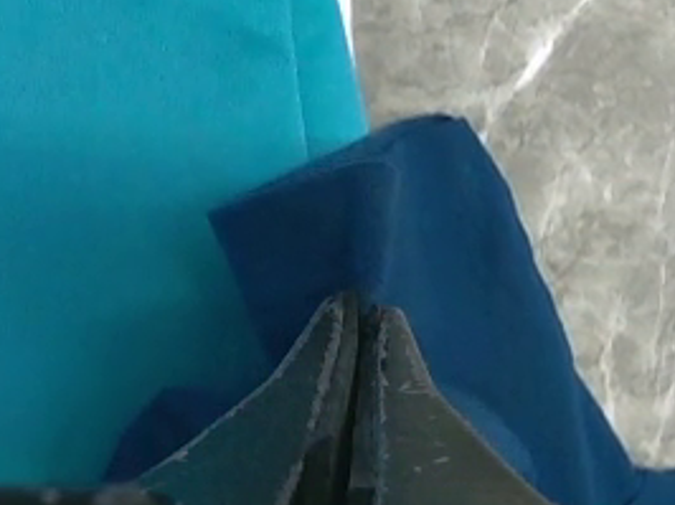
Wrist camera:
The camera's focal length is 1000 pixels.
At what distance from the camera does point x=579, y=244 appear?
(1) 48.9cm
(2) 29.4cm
(2) 29.4cm
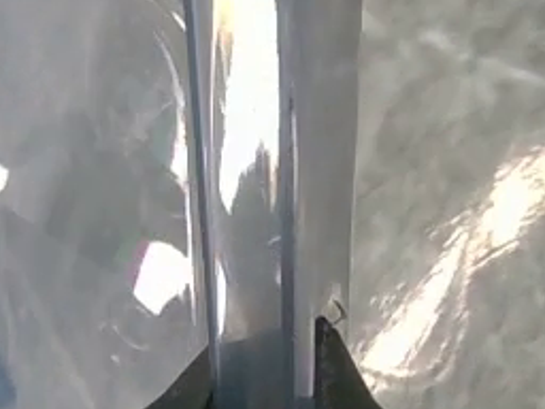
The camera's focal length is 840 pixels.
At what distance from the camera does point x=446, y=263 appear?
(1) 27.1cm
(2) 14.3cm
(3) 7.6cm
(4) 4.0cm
(1) 27.1cm
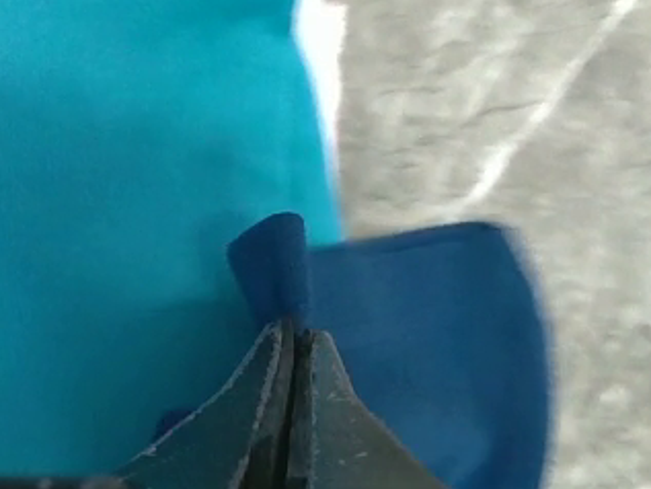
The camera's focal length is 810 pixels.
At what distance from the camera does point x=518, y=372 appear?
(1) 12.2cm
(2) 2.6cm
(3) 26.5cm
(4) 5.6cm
(3) 26.5cm
